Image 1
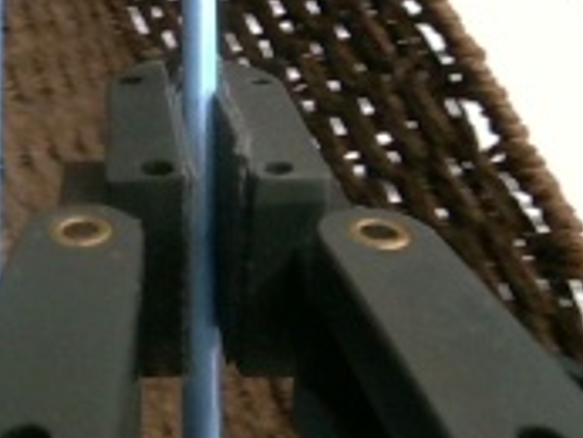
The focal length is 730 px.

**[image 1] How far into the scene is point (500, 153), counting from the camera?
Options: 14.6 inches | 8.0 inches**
8.0 inches

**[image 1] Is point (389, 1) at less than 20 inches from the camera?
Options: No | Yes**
Yes

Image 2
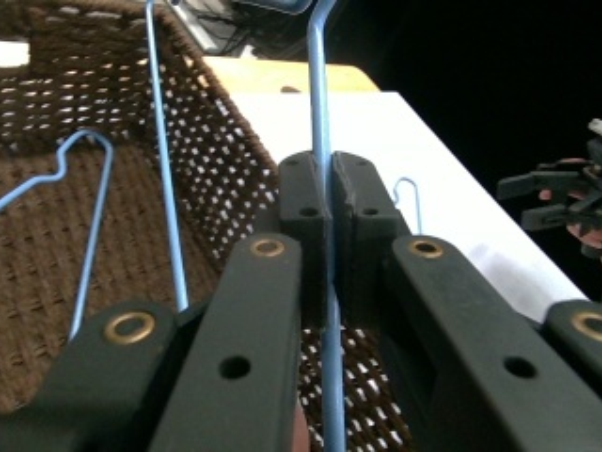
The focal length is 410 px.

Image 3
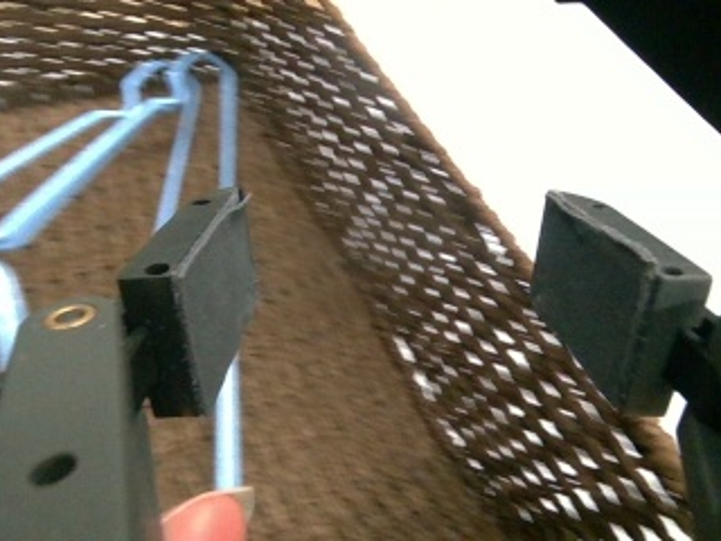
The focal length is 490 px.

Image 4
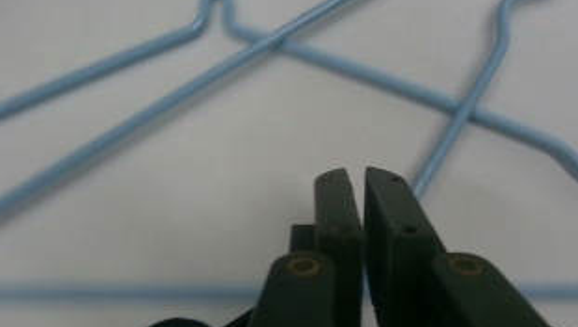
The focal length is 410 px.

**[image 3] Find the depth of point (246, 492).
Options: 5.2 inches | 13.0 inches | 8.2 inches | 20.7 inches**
8.2 inches

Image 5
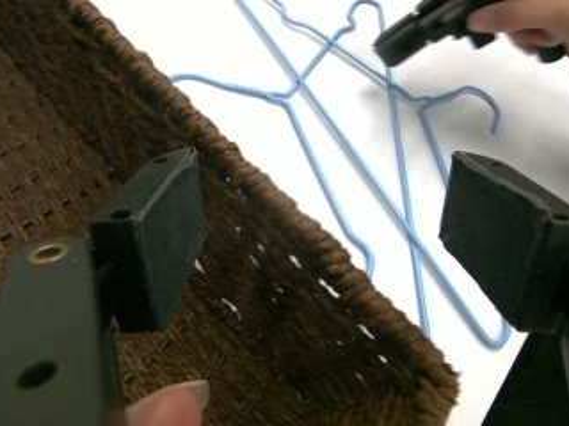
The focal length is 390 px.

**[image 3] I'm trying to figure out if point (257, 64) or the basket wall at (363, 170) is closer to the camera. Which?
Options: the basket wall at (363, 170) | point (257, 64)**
the basket wall at (363, 170)

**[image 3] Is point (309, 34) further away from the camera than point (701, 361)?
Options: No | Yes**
Yes

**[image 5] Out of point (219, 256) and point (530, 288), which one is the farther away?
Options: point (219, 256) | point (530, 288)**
point (219, 256)

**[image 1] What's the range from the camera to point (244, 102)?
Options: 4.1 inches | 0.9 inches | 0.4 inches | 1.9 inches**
4.1 inches

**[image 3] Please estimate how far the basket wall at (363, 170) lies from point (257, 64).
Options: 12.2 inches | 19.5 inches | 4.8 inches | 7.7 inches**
4.8 inches

